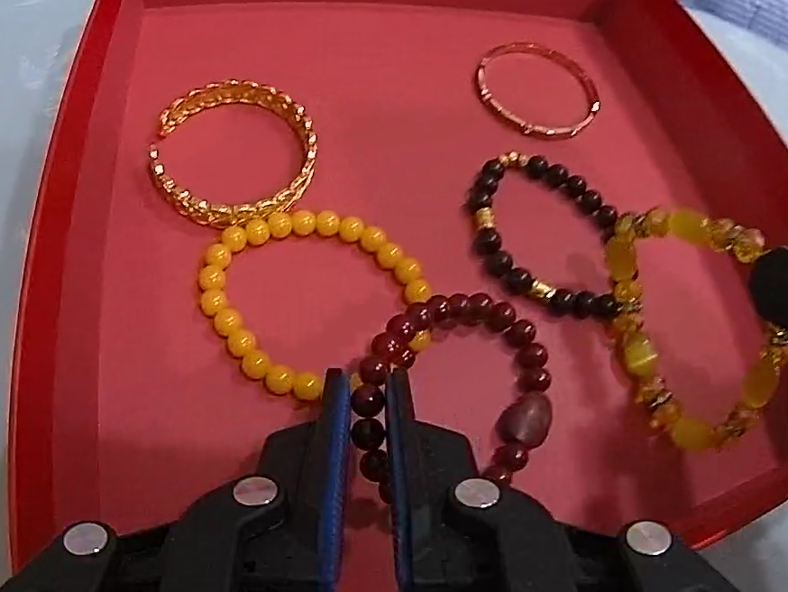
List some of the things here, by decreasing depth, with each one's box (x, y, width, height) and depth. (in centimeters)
1. black bead bracelet: [464, 152, 156, 169]; 17.1 cm
2. gold bangle: [148, 80, 170, 147]; 16.1 cm

